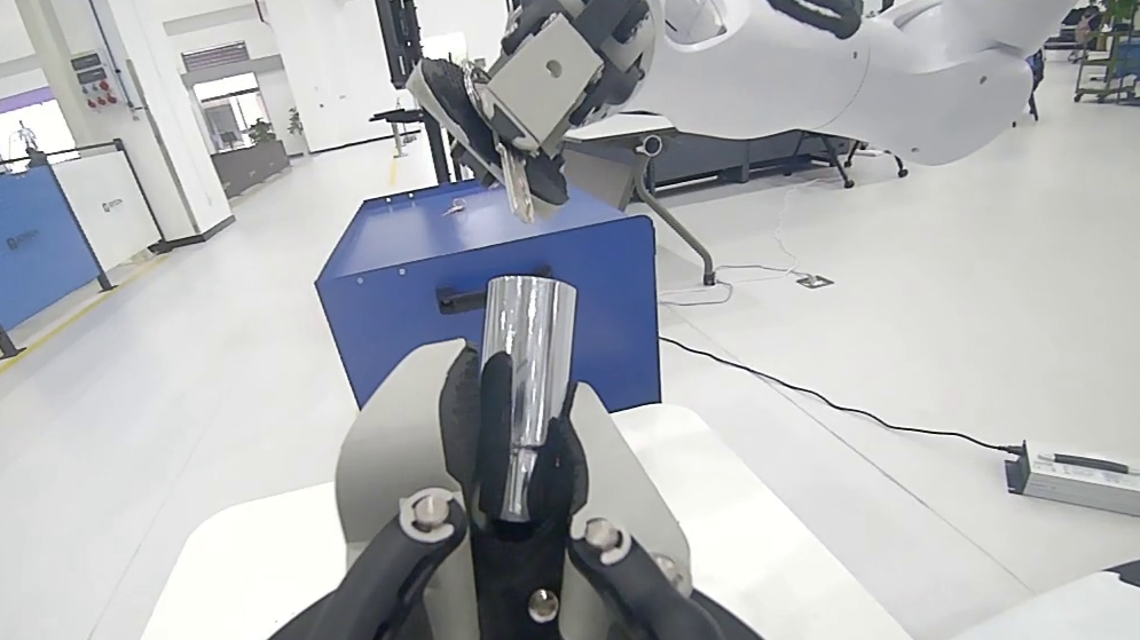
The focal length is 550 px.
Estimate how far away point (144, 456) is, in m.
2.018
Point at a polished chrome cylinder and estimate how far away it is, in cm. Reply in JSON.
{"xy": [531, 311], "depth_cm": 12.1}
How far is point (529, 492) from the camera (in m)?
0.111
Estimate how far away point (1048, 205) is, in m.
2.801
